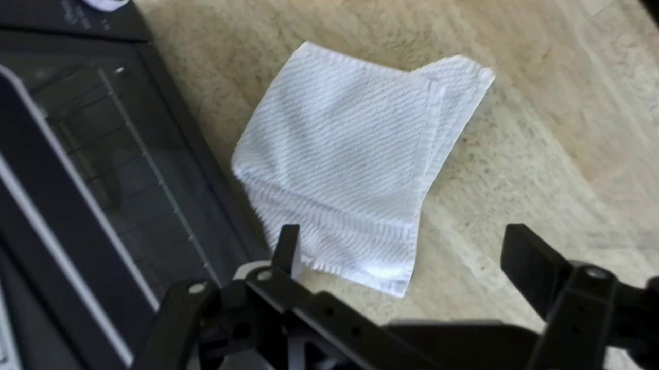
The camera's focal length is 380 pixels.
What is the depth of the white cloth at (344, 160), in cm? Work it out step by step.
True size ≈ 19.1 cm
Opposite edges: (303, 261), (384, 67)
Size in the image = √((384 − 303)² + (261 − 67)²) = 210 px
Distance from the camera = focal length × true size ÷ size in the image = 380 × 19.1 ÷ 210 = 34.6 cm
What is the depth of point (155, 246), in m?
0.284
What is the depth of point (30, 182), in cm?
15.5
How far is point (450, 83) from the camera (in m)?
0.310
